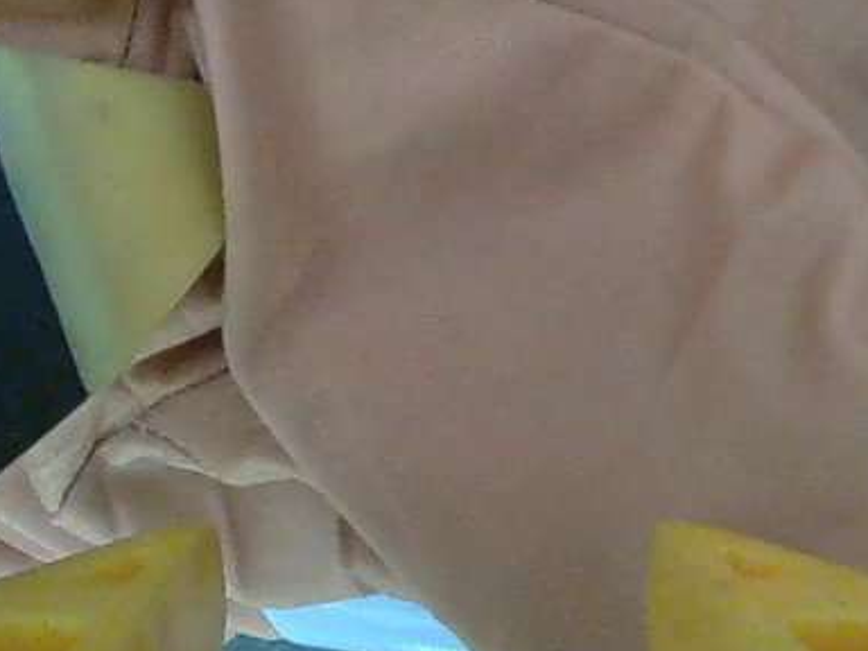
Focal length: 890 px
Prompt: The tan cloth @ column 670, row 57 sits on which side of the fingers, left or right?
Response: Right.

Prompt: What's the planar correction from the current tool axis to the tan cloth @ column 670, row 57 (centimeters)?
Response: Right: 3.4 cm, then up: 3.9 cm.

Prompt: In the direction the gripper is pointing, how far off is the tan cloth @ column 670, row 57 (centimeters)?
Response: 5.7 cm.

